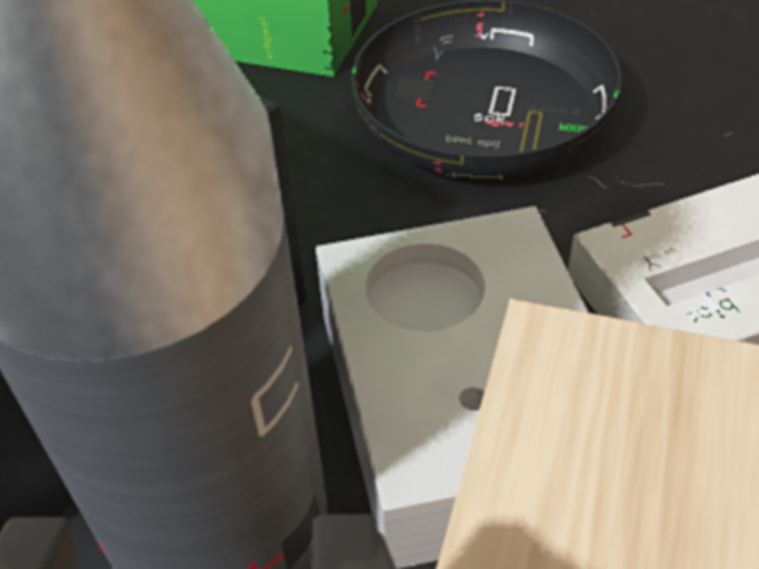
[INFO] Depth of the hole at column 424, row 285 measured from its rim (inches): 0.3 inches
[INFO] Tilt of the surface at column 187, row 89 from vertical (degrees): 21 degrees
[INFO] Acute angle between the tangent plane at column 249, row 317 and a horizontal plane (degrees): 90 degrees
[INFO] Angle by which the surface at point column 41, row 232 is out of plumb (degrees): 21 degrees
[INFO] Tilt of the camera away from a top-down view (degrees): 43 degrees
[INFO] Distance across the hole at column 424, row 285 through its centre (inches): 1.2 inches
